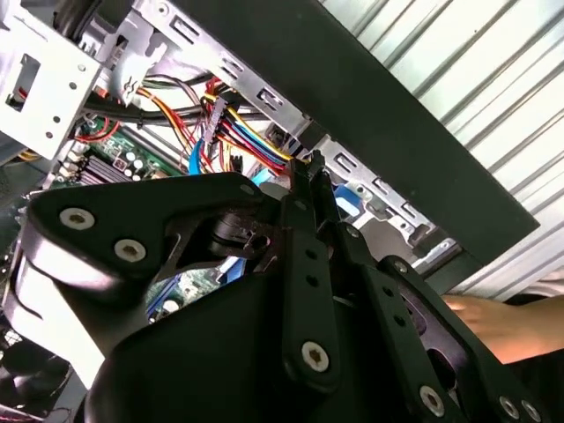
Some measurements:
range to pixel (434, 229) (mm):
193
shallower of pixel (333, 137) and pixel (122, 268):
pixel (122, 268)
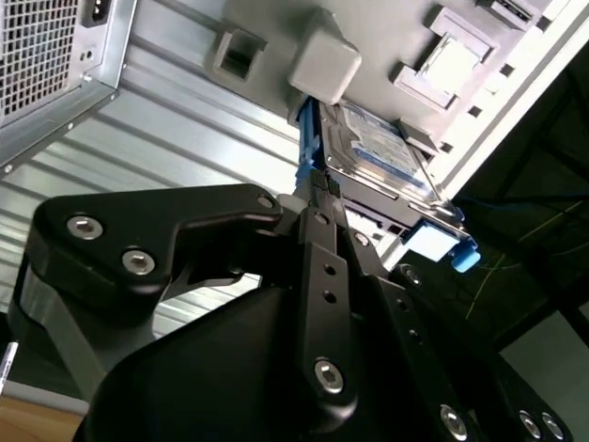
range to pixel (511, 303) (mm):
1612
shallower of pixel (160, 168) and pixel (326, 353):
pixel (326, 353)
